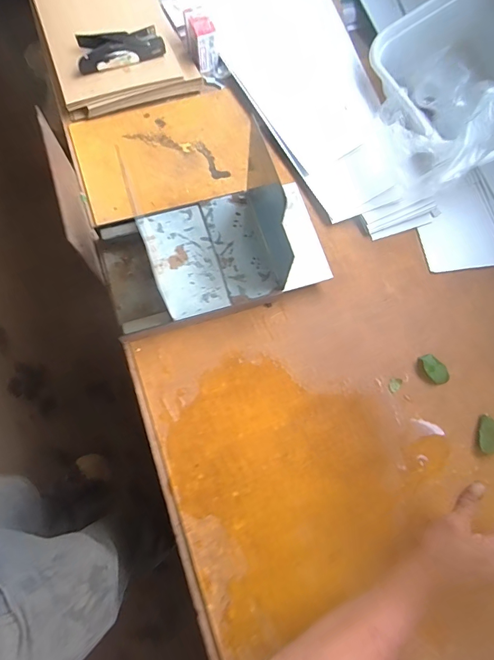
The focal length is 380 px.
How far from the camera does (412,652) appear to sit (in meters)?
0.45

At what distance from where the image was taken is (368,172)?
0.63 meters

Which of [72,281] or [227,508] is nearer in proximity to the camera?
[227,508]

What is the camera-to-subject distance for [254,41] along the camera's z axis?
791 mm

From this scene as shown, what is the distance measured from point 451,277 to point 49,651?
28.86 inches

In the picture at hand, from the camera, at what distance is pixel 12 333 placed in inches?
50.81

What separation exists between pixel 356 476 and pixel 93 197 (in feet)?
1.94

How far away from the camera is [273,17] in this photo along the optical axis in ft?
2.55

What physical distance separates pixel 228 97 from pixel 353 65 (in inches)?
9.01

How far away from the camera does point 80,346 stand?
1291 mm

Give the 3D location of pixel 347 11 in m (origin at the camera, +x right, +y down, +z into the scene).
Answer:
(0.200, -0.630, 0.761)

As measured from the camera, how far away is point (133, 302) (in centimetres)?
58.3

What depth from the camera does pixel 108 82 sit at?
66.9 cm

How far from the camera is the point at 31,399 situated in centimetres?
122.7

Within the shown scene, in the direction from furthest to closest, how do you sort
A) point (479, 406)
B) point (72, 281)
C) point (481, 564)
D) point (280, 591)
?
point (72, 281), point (479, 406), point (280, 591), point (481, 564)

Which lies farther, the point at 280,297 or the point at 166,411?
the point at 280,297

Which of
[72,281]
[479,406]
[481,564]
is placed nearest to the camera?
[481,564]

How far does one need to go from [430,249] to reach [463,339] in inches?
6.10

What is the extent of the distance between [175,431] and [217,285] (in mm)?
216

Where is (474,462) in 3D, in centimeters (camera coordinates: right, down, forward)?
(31.2, 18.1, 52.9)

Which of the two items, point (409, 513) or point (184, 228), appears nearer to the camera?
point (409, 513)

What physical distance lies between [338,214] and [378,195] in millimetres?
70

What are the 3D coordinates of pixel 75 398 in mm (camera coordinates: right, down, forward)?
(-554, 220, 1243)
